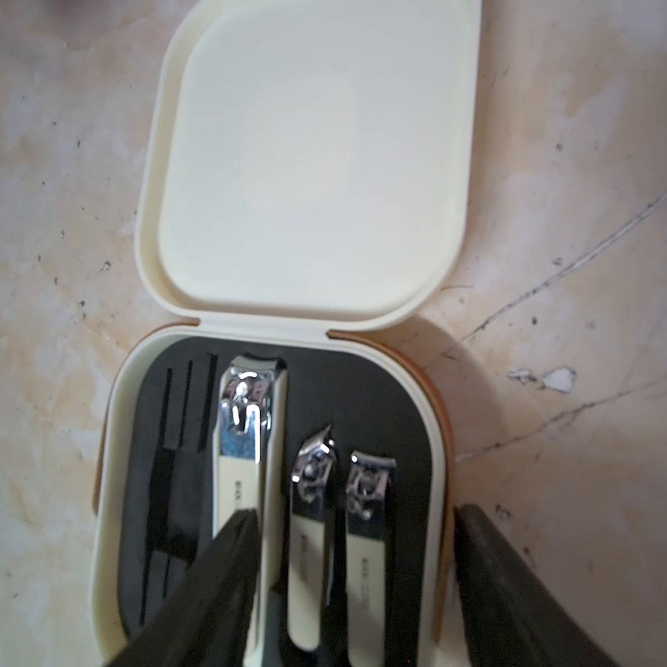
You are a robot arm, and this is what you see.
What three-part shift, in the hand's frame, reaches the small clipper located at (368, 494)? Use m. Looks like 0.005 m right, 0.009 m up and 0.006 m forward.
